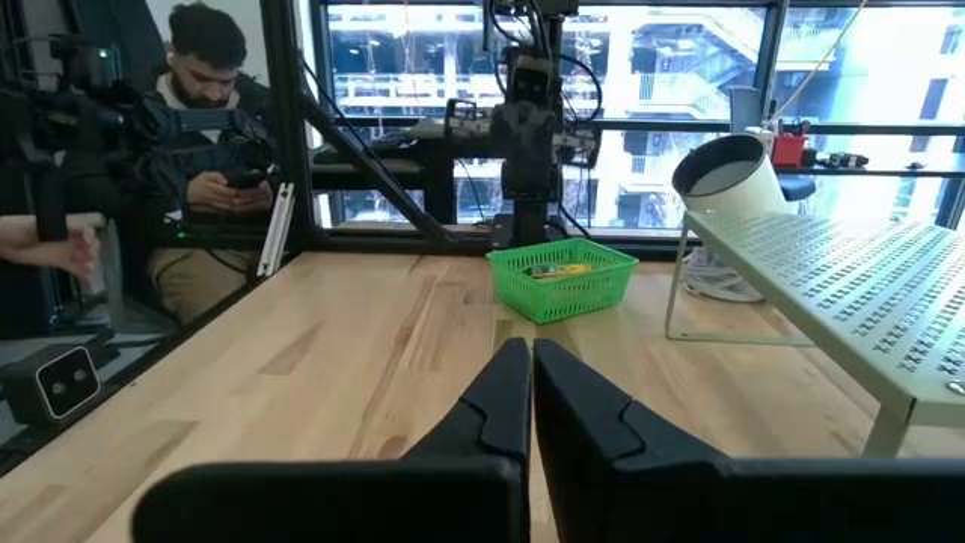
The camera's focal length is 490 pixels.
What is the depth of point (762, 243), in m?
0.379
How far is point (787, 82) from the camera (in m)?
3.398
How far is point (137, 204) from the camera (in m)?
0.786
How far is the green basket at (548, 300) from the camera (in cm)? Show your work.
Physical size ≈ 16.5 cm
Edges: (496, 291), (633, 268)
Apparent size = √((633 − 496)² + (291 − 268)²) = 139 px
Distance = focal length × physical size / apparent size = 490 × 16.5 / 139 = 58.2 cm
